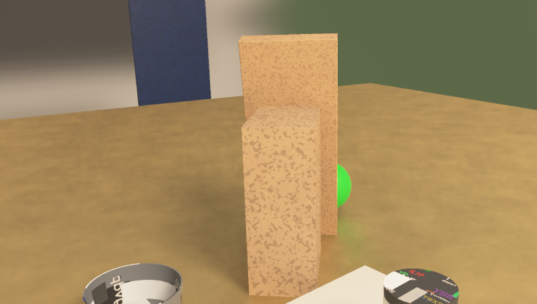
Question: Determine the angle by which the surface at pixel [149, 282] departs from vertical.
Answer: approx. 9 deg

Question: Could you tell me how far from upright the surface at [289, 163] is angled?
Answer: approx. 0 deg

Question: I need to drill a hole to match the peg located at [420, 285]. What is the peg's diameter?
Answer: approx. 4.2 centimetres

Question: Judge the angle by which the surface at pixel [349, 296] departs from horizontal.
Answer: approx. 0 deg

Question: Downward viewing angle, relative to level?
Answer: approx. 15 deg

